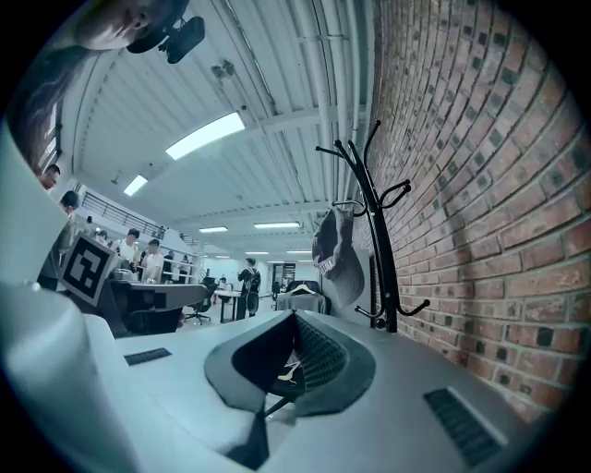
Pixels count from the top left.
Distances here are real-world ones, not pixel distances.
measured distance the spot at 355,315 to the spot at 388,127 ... 159 cm.
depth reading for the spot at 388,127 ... 72 cm.
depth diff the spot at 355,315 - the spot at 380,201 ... 73 cm.
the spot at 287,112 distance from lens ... 131 cm.
